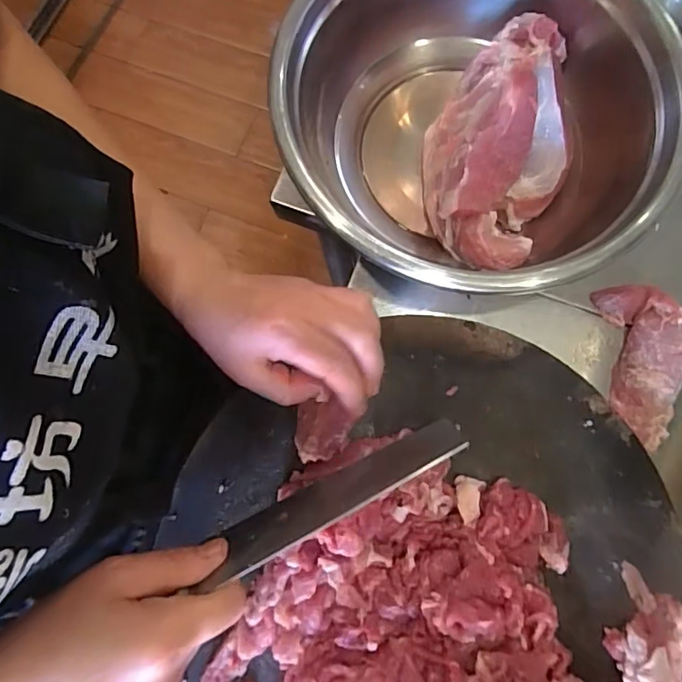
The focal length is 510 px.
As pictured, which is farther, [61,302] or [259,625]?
[259,625]

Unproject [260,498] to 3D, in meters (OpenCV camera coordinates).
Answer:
(-0.052, 0.100, 0.376)

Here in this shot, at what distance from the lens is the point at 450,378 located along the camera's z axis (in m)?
0.373

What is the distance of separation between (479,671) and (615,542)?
0.125 metres

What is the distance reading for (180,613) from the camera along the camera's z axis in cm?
27.8

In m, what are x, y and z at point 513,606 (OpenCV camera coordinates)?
(0.101, 0.147, 0.321)

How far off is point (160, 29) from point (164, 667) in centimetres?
138.7

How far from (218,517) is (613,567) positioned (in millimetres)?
262

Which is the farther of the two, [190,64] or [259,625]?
[190,64]

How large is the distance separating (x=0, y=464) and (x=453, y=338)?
10.78 inches

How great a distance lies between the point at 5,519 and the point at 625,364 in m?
0.398

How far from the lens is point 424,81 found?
17.10 inches

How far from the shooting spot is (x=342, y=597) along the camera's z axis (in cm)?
33.9

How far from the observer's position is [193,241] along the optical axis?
0.335 meters

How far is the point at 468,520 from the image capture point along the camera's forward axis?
0.345 metres

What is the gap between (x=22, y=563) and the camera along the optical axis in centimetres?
21.4

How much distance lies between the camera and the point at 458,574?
1.071ft

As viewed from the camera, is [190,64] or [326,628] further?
[190,64]

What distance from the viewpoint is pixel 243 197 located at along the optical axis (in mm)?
1195

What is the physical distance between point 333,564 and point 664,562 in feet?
0.713

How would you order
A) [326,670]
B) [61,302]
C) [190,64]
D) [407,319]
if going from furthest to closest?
[190,64], [407,319], [326,670], [61,302]

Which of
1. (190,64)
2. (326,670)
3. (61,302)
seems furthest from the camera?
(190,64)

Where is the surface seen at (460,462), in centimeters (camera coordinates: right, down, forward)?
(8.3, 7.8, 36.6)
